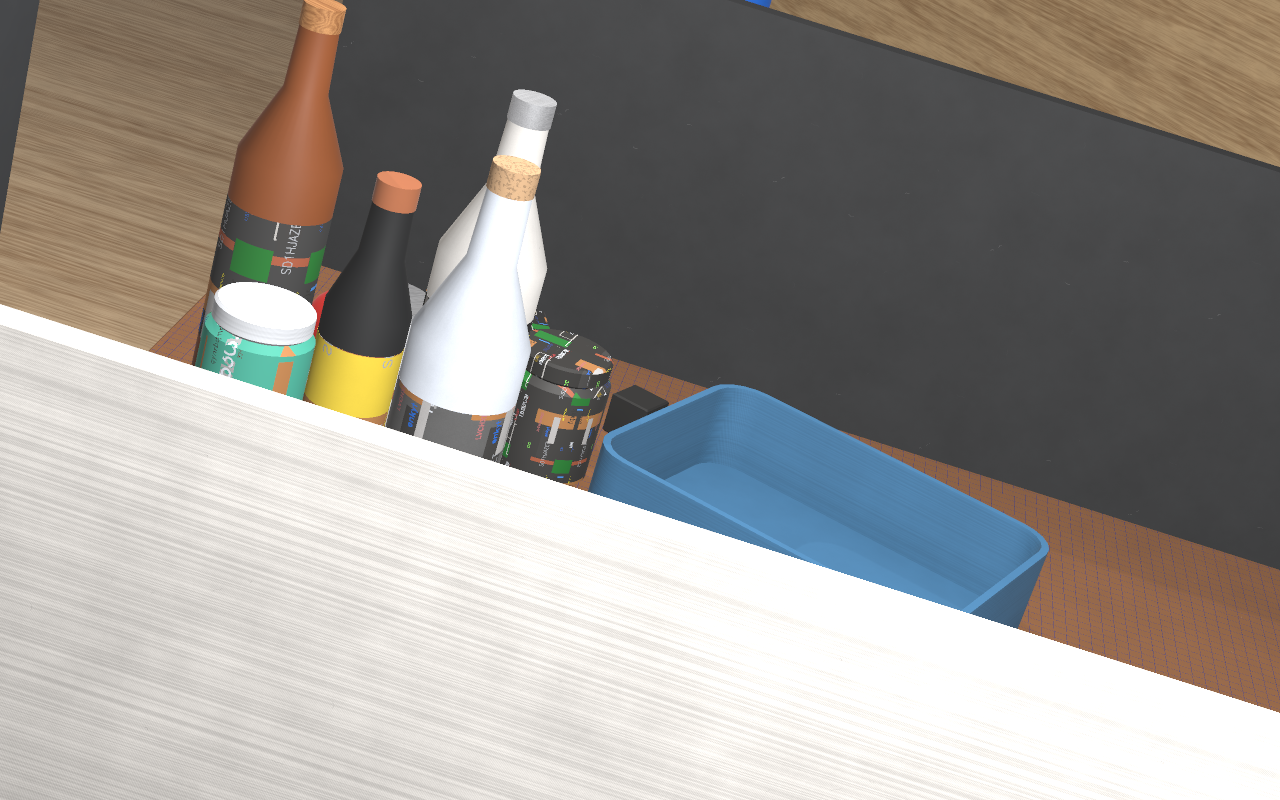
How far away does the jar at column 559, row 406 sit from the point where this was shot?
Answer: 5.3 ft.
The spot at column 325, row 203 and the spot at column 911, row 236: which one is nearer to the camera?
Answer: The spot at column 325, row 203.
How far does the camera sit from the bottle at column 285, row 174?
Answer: 5.1 ft.
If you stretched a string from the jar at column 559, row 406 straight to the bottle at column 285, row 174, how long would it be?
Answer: 0.8 ft.
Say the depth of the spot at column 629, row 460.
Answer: 5.4 ft.
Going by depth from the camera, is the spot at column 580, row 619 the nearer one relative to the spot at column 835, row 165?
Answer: Yes.
